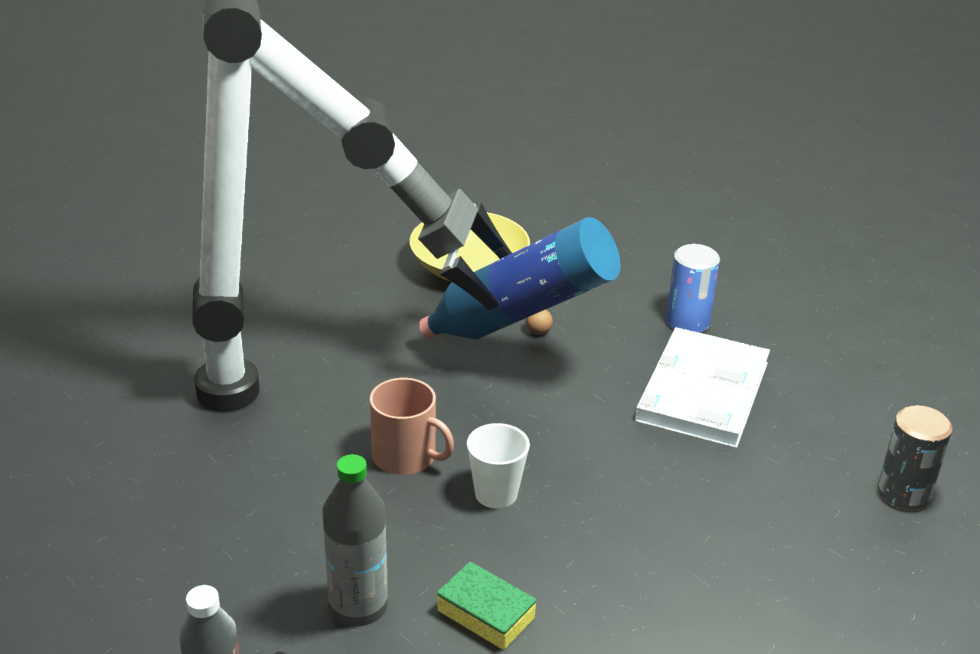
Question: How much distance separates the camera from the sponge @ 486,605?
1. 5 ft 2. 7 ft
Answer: 1

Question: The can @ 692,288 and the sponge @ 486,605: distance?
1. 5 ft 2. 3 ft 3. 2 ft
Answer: 3

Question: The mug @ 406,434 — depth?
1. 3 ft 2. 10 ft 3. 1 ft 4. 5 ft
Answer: 4

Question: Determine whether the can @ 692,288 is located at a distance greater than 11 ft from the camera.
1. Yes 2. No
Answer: 2

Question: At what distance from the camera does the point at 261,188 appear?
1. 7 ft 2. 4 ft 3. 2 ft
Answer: 1

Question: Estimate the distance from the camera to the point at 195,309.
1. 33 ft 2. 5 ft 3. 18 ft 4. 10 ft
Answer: 2

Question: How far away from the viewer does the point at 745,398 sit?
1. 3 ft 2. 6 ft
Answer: 2

